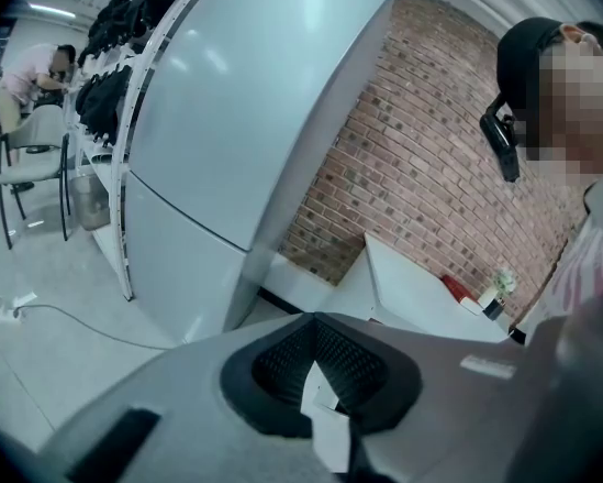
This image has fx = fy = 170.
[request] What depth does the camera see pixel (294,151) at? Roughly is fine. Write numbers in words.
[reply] two hundred eighty millimetres
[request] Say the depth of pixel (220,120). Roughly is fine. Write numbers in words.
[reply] two hundred sixty-six millimetres
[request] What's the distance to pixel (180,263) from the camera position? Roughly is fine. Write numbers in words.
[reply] four hundred nineteen millimetres
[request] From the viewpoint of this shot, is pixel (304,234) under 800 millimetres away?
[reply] no
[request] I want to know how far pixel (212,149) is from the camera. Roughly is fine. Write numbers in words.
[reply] two hundred eighty-nine millimetres
